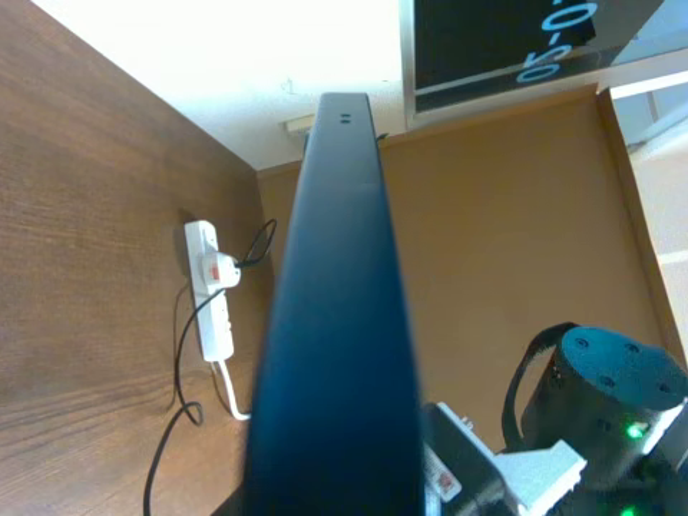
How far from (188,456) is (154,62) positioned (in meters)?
0.50

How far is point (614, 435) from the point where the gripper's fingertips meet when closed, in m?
0.17

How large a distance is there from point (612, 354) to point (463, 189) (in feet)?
2.74

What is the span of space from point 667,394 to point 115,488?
460 millimetres

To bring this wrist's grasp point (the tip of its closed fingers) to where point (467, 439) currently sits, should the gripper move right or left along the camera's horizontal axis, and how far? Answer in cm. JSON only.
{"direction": "right", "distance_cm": 4.8}

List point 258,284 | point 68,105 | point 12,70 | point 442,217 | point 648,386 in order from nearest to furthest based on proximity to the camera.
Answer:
point 648,386 < point 12,70 < point 68,105 < point 258,284 < point 442,217

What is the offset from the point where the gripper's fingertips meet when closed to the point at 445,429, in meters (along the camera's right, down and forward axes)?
(0.040, 0.033, 0.087)

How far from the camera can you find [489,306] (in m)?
0.98

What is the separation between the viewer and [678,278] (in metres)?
1.72

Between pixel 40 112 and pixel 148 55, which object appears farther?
pixel 148 55

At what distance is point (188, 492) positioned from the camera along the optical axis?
55.7 cm

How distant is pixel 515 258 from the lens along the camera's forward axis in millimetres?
987

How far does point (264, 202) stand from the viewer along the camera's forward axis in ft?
3.67

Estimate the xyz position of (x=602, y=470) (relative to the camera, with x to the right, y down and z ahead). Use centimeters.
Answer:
(12.0, 9.9, 21.4)

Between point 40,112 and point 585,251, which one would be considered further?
point 585,251

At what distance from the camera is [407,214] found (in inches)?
40.95

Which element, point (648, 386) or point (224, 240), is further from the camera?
point (224, 240)

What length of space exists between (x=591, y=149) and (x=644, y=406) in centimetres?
93.6

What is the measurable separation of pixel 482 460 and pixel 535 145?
3.187ft

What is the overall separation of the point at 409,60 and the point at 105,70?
46.5cm

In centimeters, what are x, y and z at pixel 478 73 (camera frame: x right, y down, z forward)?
(26.8, -36.8, 92.7)

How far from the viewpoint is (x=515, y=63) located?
35.98 inches

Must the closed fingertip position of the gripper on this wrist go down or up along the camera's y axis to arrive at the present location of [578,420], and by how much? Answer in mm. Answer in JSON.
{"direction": "down", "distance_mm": 40}

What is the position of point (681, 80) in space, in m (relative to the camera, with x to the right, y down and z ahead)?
(0.788, -0.413, 1.073)

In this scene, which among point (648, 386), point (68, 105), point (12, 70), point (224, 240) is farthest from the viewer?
point (224, 240)

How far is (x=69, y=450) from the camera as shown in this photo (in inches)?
15.60

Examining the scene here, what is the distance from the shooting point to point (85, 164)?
49.5cm
